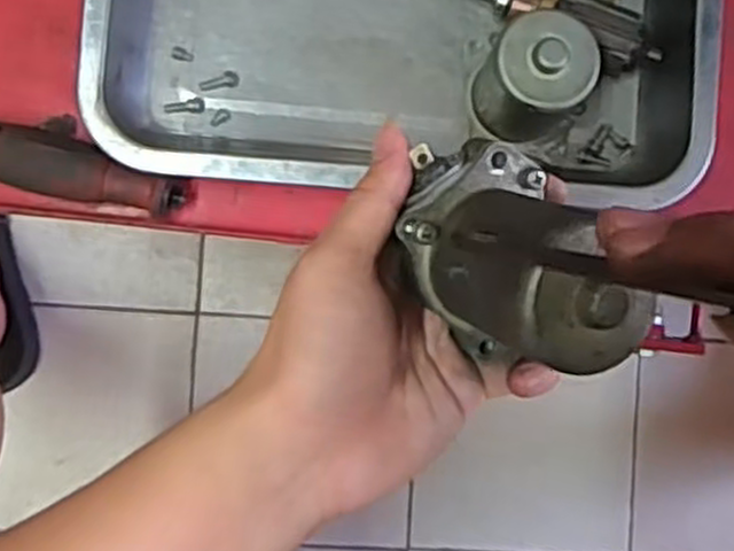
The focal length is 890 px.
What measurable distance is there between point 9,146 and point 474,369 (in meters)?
0.256

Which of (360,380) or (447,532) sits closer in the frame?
(360,380)

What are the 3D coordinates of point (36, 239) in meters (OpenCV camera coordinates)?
(-0.292, -0.032, 0.786)

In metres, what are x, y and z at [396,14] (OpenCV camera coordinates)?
(0.016, -0.141, 0.476)

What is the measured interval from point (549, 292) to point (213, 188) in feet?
0.830

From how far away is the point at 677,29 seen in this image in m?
0.449

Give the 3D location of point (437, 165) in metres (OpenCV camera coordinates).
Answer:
(0.026, -0.040, 0.322)

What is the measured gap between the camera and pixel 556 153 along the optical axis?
0.477 metres

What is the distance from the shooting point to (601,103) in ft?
1.568

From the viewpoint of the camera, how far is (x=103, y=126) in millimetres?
422

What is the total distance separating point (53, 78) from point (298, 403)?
0.920ft

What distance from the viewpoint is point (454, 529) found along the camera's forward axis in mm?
804

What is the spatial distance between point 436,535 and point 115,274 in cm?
36.8

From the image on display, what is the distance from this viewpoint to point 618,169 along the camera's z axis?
476 millimetres

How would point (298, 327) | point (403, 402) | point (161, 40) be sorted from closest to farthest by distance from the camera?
point (298, 327) < point (403, 402) < point (161, 40)

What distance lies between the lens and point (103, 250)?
0.790 meters

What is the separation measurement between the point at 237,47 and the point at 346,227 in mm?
209

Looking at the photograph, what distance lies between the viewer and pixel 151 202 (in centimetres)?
44.8

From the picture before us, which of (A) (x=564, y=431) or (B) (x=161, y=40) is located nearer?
(B) (x=161, y=40)

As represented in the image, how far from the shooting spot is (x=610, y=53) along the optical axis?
1.474 ft

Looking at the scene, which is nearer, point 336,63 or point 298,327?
point 298,327

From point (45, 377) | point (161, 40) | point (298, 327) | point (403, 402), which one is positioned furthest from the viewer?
point (45, 377)

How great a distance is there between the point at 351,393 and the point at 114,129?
206 mm
